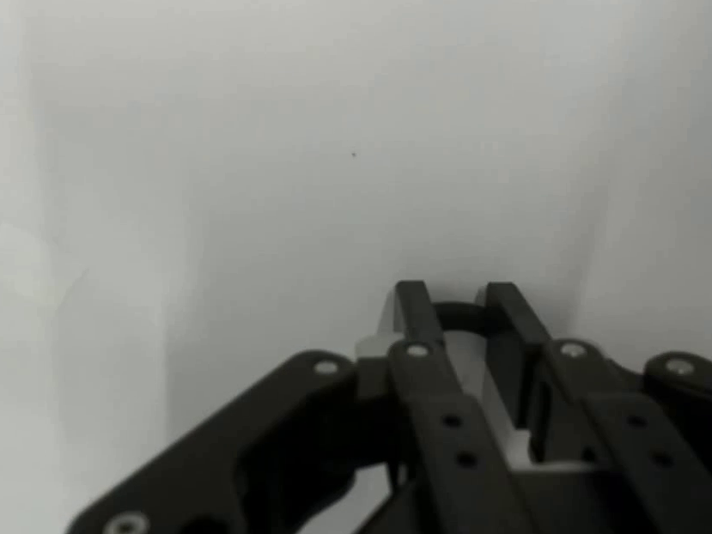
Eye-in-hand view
Could you work out the distance between the surface at (x=204, y=146) and the small dark bar located at (x=461, y=315)? Round it. -> Roughly 8 cm.
Who's closer to the camera, the surface at (x=691, y=336) or the surface at (x=498, y=57)? -> The surface at (x=498, y=57).
Estimate how far from the lens the surface at (x=643, y=212) is. Round it. -> Roughly 16 cm.
